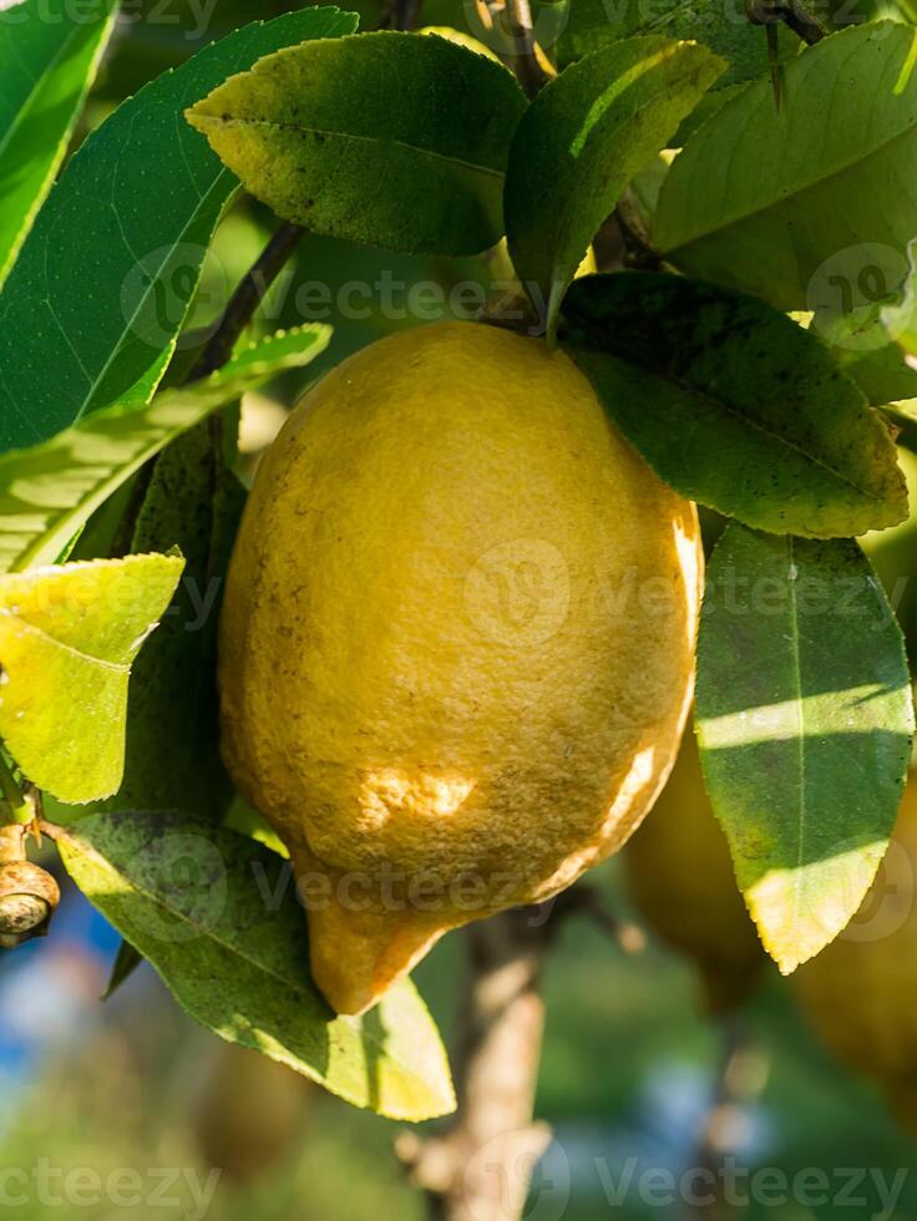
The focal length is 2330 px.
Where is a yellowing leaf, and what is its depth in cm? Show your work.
Location: (373, 138)
Edges: (186, 114), (505, 158)
Size in the image = sqrt((505 - 186)^2 + (158 - 114)^2) = 322 px
Real size ≈ 4.4 cm
Depth = focal length * real size / size in the image = 2330 * 4.4 / 322 = 31.8 cm
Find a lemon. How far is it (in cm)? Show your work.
Location: (454, 642)
Edges: (374, 1001), (498, 333)
Size in the image = sqrt((498 - 374)^2 + (1001 - 333)^2) = 679 px
Real size ≈ 9.3 cm
Depth = focal length * real size / size in the image = 2330 * 9.3 / 679 = 31.9 cm
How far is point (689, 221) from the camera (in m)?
0.343
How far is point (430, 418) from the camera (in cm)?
31.8
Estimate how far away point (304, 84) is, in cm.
30.7
